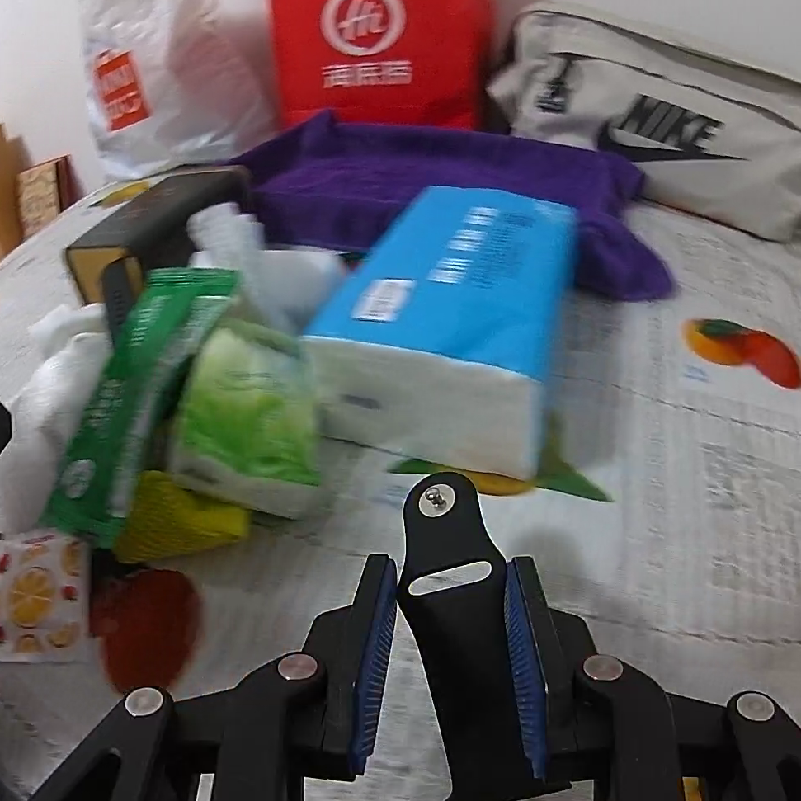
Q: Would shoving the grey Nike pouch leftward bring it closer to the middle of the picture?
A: yes
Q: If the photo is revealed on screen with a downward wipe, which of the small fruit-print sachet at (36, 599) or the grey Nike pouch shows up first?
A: the grey Nike pouch
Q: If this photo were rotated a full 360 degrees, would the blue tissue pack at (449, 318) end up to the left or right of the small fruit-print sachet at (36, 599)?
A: right
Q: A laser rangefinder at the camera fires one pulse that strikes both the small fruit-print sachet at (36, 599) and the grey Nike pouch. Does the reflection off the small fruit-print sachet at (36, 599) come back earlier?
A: yes
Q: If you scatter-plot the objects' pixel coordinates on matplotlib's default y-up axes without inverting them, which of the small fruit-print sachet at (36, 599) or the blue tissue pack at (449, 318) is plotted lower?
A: the blue tissue pack
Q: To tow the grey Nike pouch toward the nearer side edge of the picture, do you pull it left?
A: no
